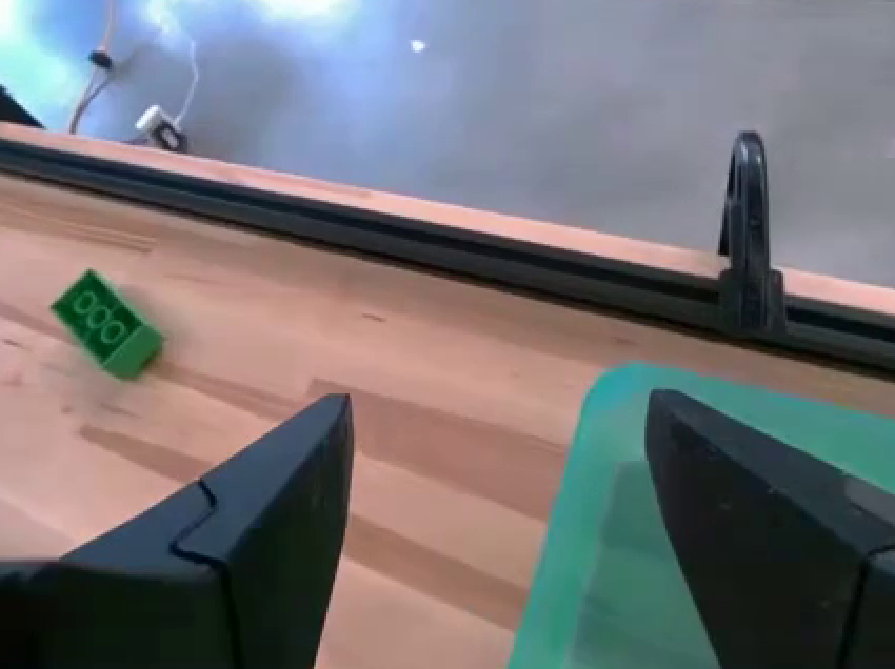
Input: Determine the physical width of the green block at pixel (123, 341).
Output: 3.3 centimeters
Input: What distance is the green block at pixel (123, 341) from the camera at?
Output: 36.5 centimeters
